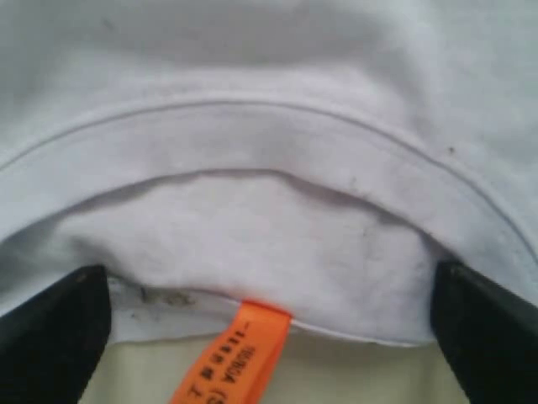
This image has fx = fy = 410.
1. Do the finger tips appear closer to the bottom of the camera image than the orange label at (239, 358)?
No.
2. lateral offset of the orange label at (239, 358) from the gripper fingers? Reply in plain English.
For the orange label at (239, 358): 8 millimeters left.
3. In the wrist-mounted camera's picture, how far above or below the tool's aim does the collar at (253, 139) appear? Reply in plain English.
Go 44 millimeters up.
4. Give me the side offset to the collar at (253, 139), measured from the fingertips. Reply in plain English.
From here, 5 millimeters left.
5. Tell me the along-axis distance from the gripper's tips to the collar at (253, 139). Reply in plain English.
7 millimeters from the fingertips.
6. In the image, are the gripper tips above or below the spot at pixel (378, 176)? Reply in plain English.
The gripper tips appear below the spot at pixel (378, 176) in the image.
